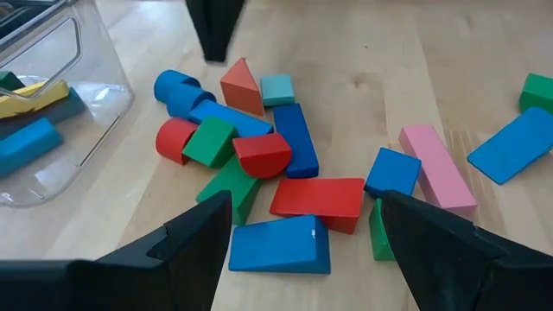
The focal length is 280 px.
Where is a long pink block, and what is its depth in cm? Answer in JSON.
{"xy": [444, 187], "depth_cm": 18.9}
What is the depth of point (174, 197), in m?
0.21
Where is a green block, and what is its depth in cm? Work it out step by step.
Position in the image: (231, 180)
Edge pixels: (214, 177), (250, 209)
Size in pixels = sqrt((250 - 214)^2 + (209 - 177)^2) = 48 px
Real size ≈ 3.5 cm
Distance from the camera = focal length * real size / size in pixels = 280 * 3.5 / 48 = 20.4 cm
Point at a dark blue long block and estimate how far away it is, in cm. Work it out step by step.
Position in the image: (281, 245)
Edge pixels: (279, 219), (279, 271)
Size in pixels = 271 - 219 = 52 px
Real size ≈ 3.0 cm
Distance from the camera = focal length * real size / size in pixels = 280 * 3.0 / 52 = 16.2 cm
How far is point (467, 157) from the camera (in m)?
0.22
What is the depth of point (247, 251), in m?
0.17
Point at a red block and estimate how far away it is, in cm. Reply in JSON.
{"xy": [327, 198], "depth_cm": 18.4}
